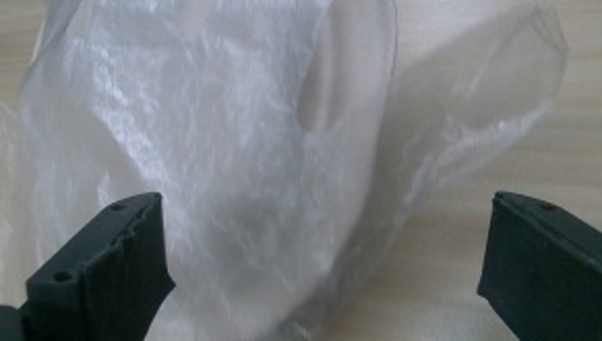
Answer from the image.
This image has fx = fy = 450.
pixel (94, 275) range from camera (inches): 2.6
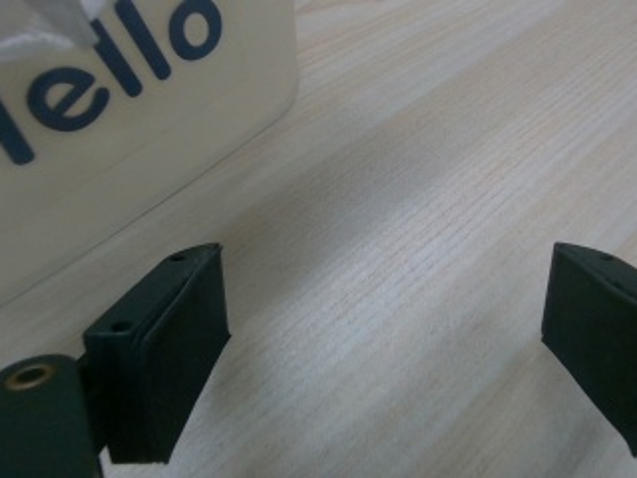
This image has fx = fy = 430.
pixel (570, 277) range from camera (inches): 3.2
